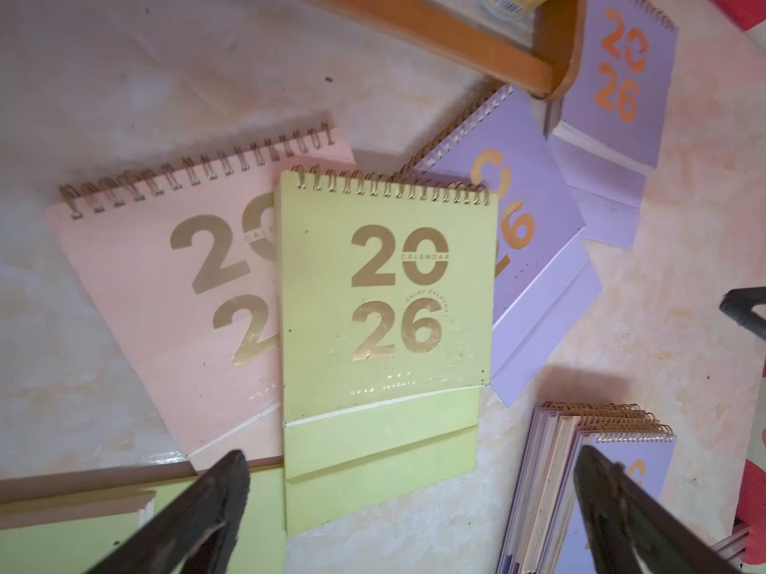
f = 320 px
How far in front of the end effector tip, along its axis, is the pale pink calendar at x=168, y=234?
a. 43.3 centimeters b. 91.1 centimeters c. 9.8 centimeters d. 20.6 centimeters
c.
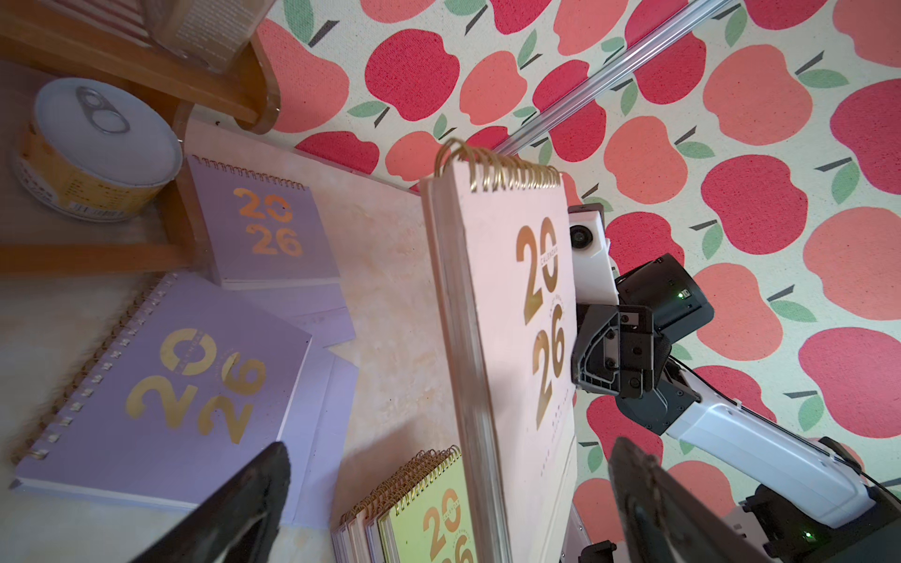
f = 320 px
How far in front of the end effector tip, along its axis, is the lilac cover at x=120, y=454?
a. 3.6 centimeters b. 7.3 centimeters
b.
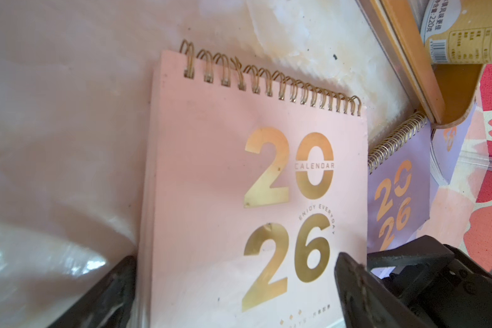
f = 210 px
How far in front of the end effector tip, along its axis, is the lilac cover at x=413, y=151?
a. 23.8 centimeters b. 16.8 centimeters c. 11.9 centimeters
c.
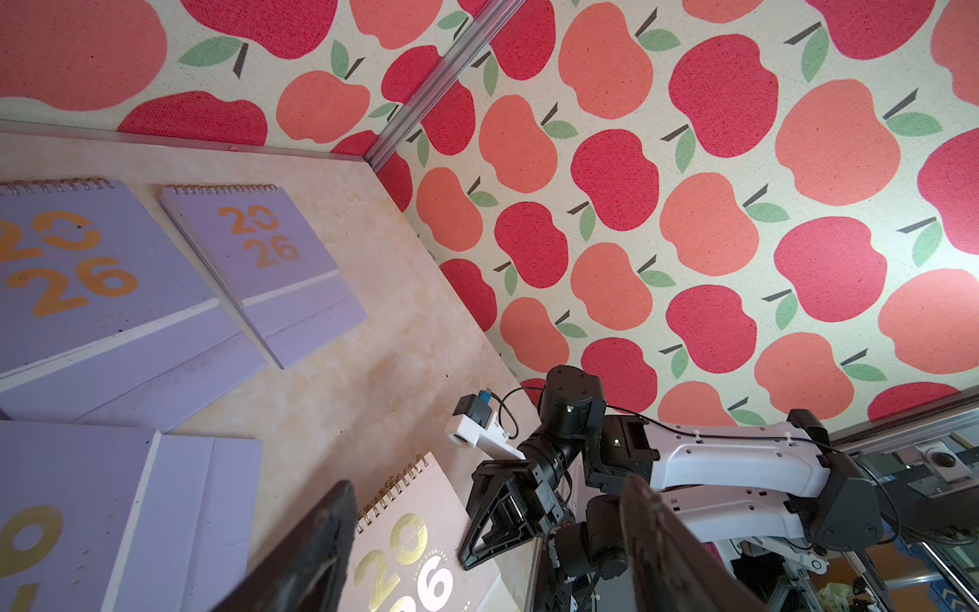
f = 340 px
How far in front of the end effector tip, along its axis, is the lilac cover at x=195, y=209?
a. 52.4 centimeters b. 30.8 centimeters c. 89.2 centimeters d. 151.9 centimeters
b.
